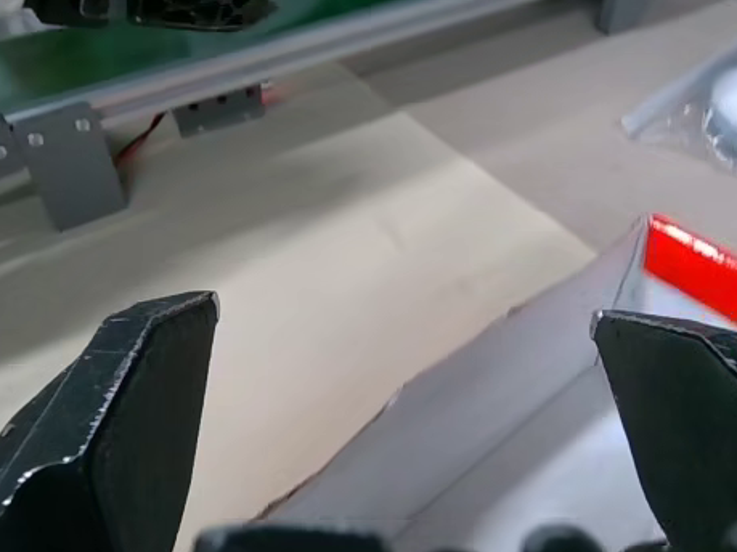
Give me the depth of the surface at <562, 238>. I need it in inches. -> 13.4in
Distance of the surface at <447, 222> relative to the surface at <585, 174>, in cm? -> 10.1cm
